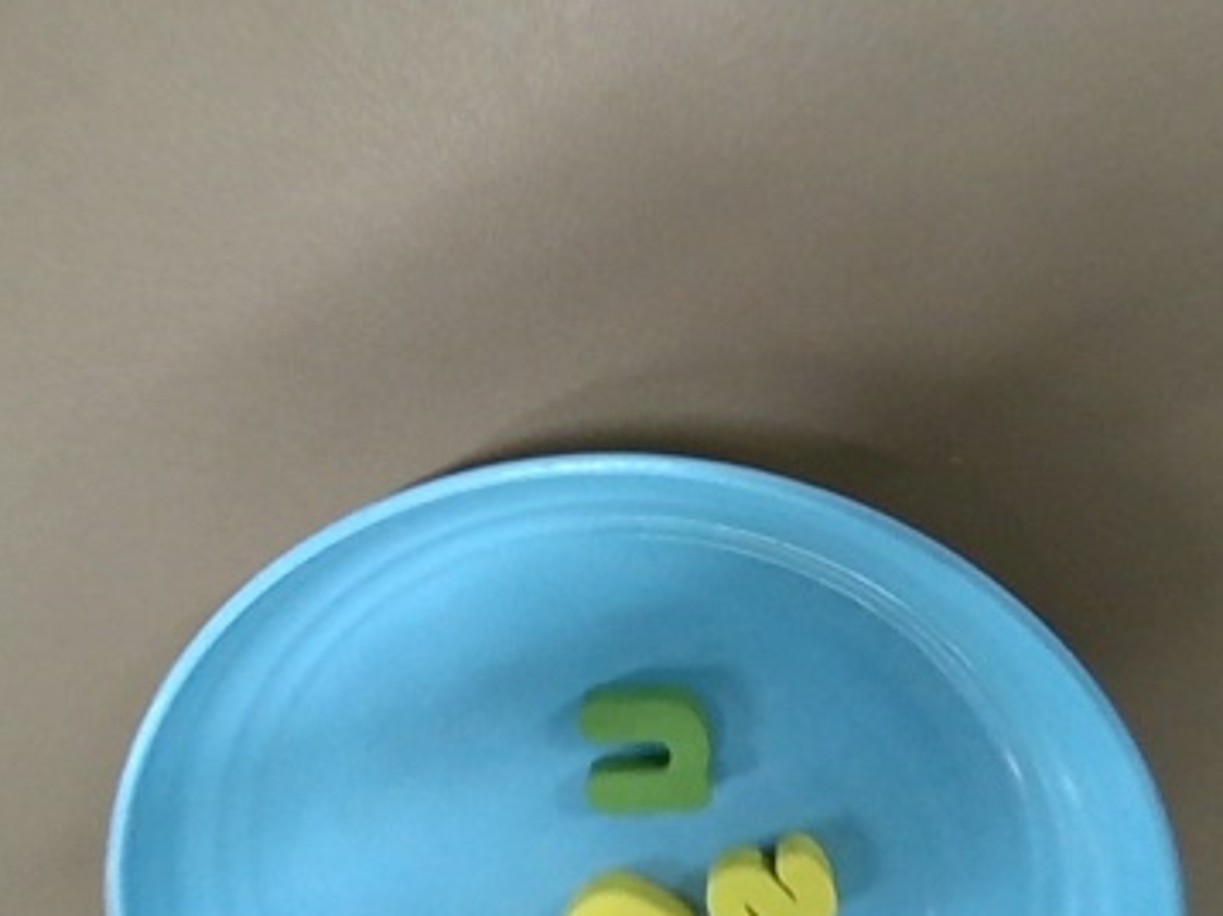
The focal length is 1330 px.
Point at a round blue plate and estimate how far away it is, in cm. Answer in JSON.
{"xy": [305, 825], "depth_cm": 26.4}
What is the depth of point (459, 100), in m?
0.220
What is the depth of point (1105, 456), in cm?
22.9
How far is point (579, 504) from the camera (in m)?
0.228
